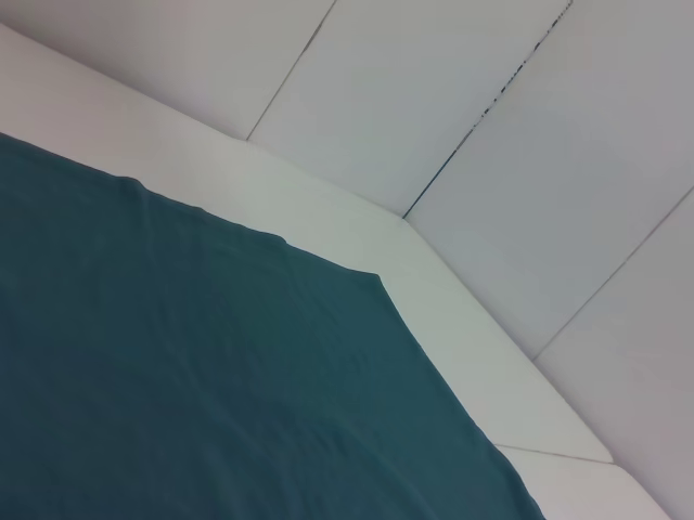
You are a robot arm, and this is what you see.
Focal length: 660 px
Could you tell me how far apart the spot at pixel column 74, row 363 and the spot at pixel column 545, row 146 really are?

About 911 mm.

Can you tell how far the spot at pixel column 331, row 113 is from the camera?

About 1054 mm.

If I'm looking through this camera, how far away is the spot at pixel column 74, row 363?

About 391 mm.

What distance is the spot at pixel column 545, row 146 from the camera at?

About 1108 mm.

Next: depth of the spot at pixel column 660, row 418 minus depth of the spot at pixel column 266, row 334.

About 318 mm.

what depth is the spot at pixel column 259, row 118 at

About 999 mm.

